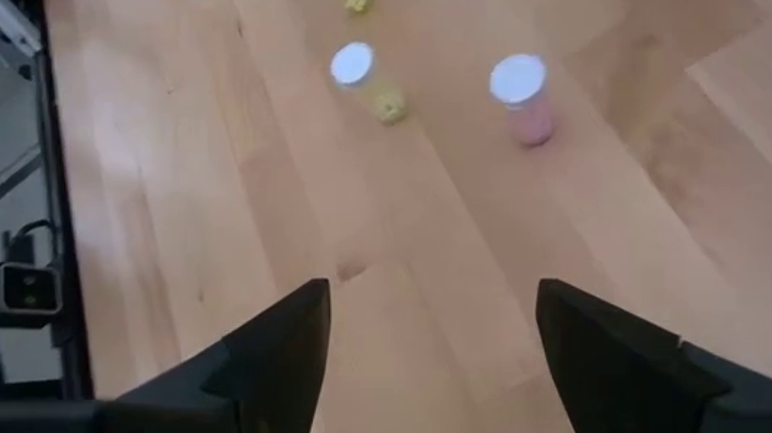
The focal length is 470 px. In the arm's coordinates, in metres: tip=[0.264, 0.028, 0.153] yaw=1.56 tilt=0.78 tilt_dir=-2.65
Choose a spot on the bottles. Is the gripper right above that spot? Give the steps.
Bottles: pixel (522, 90)
Spot straight below the gripper: (538, 336)
Gap right in the picture ~ 0.012 m (measured parallel to the ground, though from here the point appears left of the landing spot)
Gap up in the picture ~ 0.111 m
Picture right, in the arm's axes = (cos(yaw), sin(yaw)) = (cos(1.56), sin(1.56)) = (0.011, 1.000)
Picture up, in the arm's axes = (-sin(yaw), cos(yaw)) = (-1.000, 0.011)
Move = gap right * picture right + gap up * picture up = 0.012 * (0.011, 1.000) + 0.111 * (-1.000, 0.011) = (-0.111, 0.013) m
Target = tip + move = (0.264, 0.028) + (-0.111, 0.013) = (0.153, 0.041) m
Distance to move = sqrt((-0.111)**2 + 0.013**2) = 0.112 m
Lined up (within 0.02 m)? 0.112 >= 0.02, so no
